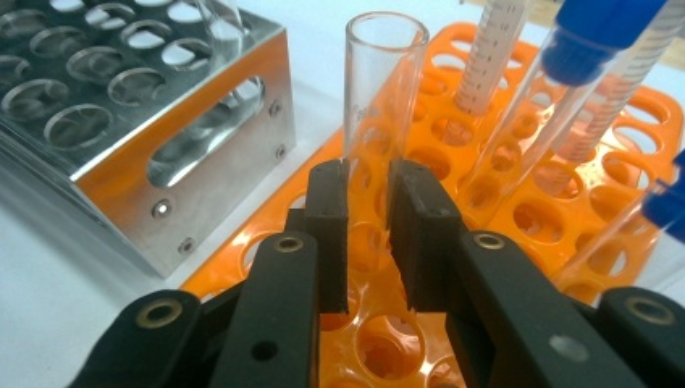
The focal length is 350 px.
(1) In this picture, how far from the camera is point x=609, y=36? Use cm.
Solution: ~6.7 centimetres
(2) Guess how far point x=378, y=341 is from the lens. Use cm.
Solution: ~10.1 centimetres
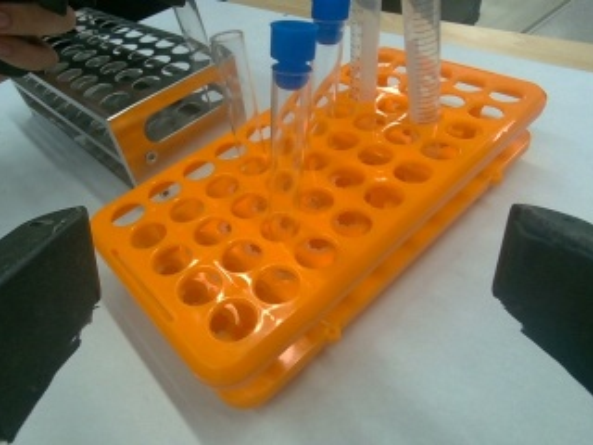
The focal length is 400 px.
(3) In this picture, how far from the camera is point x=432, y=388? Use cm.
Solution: ~17.5 centimetres
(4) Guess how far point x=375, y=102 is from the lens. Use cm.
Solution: ~24.9 centimetres
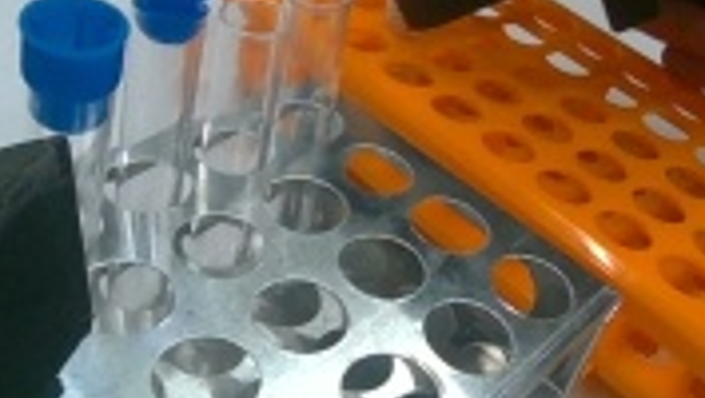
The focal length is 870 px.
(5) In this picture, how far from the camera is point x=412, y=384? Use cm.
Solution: ~16.6 centimetres
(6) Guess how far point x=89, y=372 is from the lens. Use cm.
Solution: ~14.9 centimetres
